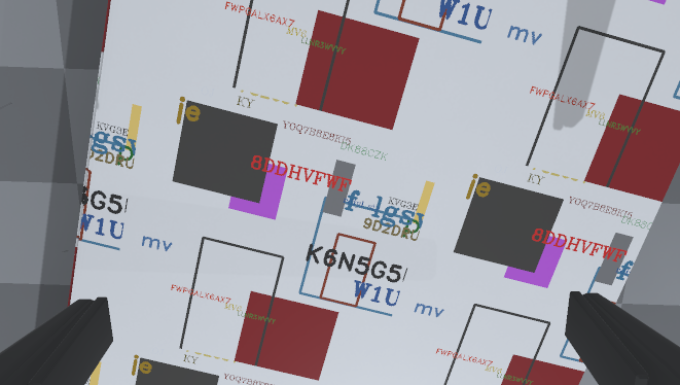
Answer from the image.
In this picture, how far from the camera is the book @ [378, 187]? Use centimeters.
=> 15.8 cm.
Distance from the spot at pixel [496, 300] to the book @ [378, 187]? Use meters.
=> ~0.046 m
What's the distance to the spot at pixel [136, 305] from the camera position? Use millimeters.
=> The spot at pixel [136, 305] sits about 170 mm away.
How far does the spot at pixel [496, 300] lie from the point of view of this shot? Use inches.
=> Around 6.6 in.
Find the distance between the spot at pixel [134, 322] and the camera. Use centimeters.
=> 17.1 cm or so.
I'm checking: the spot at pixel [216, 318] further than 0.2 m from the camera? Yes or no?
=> No
